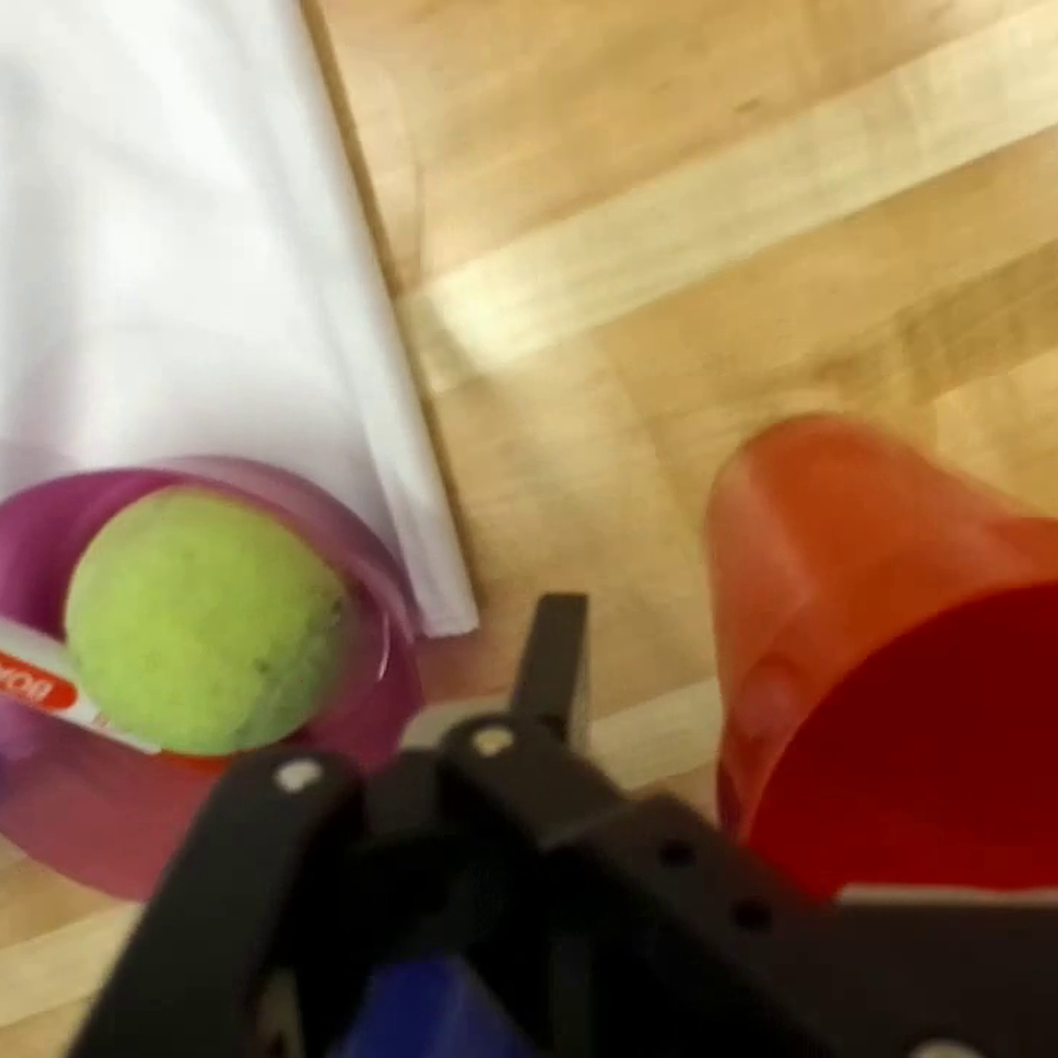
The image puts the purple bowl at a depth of 0.280 meters.
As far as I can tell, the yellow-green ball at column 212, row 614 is 0.227 meters from the camera.
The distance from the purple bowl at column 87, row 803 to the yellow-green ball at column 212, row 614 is 0.094 meters.
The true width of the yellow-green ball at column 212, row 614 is 0.060 meters.
